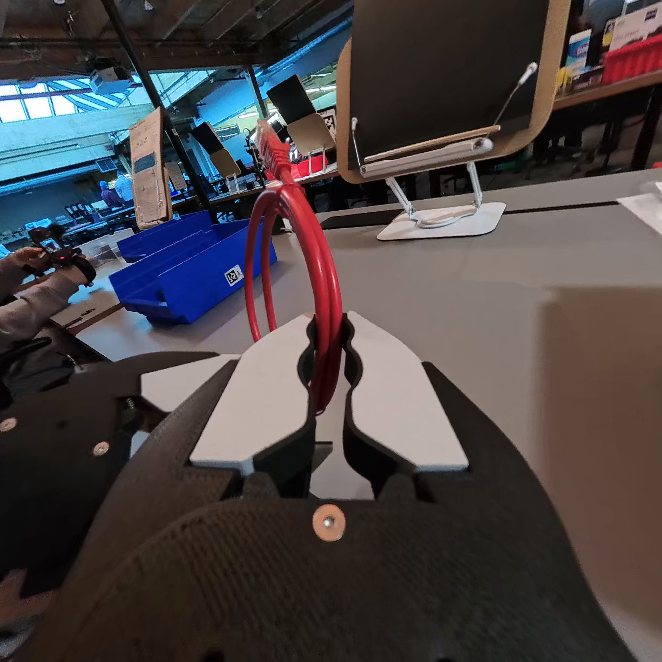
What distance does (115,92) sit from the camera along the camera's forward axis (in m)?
4.889

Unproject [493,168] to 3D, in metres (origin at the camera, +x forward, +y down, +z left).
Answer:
(3.142, -1.843, -1.839)

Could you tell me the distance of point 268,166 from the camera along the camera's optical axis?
0.505ft

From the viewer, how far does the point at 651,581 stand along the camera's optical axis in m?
0.131

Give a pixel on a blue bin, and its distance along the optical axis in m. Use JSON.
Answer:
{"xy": [193, 279], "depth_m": 0.495}

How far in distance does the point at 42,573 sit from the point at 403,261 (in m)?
0.491

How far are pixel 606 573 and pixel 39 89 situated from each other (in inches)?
309.32

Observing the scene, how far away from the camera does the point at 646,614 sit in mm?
124

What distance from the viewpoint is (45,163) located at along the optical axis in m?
4.924

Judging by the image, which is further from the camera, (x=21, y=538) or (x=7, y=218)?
(x=7, y=218)

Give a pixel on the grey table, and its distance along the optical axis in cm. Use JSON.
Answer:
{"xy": [465, 287], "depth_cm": 36.9}

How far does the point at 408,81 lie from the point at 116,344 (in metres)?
0.684

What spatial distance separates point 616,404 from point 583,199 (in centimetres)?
46.6

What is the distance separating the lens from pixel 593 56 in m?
1.482

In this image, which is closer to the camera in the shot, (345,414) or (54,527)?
(345,414)

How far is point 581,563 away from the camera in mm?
142

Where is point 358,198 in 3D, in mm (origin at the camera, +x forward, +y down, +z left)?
(2087, -999, -206)

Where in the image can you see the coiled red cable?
[324, 287]

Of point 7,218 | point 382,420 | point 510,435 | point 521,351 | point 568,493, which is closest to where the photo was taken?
point 382,420

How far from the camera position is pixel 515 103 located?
1.204 ft
